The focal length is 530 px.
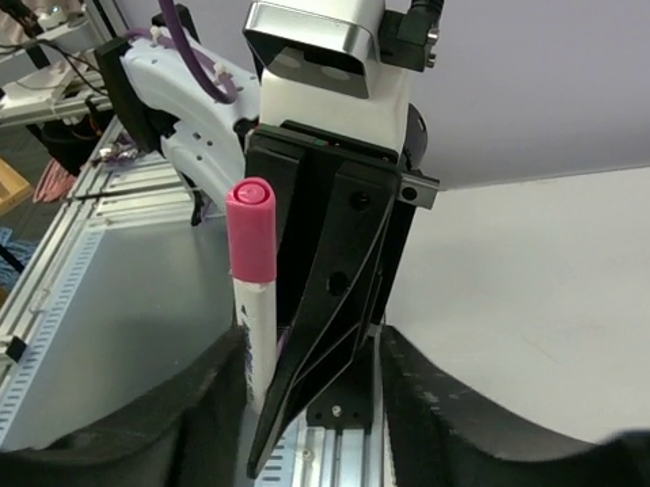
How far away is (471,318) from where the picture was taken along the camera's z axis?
60.3 cm

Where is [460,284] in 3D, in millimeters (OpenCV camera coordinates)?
(163, 49, 640)

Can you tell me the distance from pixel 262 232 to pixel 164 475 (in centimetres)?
7.5

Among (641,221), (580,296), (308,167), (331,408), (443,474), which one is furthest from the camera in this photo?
(641,221)

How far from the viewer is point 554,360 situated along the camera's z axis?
545mm

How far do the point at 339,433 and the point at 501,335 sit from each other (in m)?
0.205

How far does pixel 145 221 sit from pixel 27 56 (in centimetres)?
29.8

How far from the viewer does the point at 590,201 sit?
0.682 metres

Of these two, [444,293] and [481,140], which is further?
[481,140]

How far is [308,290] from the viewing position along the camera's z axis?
202 mm

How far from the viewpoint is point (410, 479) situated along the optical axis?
0.105 metres

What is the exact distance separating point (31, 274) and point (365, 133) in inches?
31.59

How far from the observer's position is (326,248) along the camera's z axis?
0.651 ft

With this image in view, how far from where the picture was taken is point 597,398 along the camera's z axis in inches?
19.98

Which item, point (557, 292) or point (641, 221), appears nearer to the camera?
point (557, 292)

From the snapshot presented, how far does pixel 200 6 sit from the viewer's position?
2.151ft

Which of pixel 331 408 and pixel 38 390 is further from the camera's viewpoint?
pixel 38 390

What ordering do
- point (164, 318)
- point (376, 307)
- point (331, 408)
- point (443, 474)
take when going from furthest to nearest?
point (164, 318) > point (331, 408) > point (376, 307) > point (443, 474)

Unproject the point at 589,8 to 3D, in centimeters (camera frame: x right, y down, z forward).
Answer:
(30.4, -26.9, 62.0)

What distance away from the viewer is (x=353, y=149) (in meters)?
0.210

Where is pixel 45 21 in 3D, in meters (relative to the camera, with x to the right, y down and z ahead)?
(-0.591, -0.470, 1.127)

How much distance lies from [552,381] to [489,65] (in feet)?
1.293

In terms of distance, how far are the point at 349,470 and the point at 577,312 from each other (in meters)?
0.298
